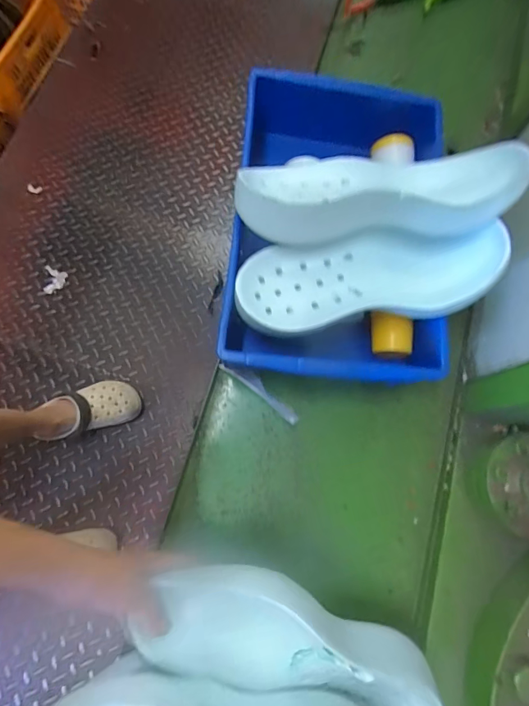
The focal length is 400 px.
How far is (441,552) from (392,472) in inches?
4.27

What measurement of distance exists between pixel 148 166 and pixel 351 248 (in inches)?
36.73

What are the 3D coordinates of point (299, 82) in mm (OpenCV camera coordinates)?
(53, -415, 606)

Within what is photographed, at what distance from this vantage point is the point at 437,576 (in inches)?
19.12

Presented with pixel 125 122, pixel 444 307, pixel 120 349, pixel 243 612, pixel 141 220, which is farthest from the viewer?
pixel 125 122

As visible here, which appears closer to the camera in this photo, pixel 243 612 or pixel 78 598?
pixel 243 612

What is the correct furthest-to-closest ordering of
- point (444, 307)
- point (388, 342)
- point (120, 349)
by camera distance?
point (120, 349), point (388, 342), point (444, 307)

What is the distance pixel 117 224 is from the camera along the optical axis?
108.9cm

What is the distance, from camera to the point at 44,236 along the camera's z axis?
1075 mm

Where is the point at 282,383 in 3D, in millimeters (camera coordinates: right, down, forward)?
(25, 43, 566)

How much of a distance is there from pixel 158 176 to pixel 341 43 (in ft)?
1.96

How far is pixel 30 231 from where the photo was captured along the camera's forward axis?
3.541ft

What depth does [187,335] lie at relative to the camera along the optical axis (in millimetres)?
1002

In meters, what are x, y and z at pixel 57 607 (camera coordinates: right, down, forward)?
(-0.421, 0.518, 0.805)

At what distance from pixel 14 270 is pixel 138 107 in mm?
674

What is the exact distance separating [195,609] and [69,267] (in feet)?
3.02

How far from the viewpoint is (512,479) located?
1.549 ft

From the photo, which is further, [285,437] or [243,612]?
[285,437]

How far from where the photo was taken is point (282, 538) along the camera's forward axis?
52.7 cm

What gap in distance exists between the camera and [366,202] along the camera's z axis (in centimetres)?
44.0

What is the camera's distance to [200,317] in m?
1.03

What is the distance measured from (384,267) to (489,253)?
0.12 meters
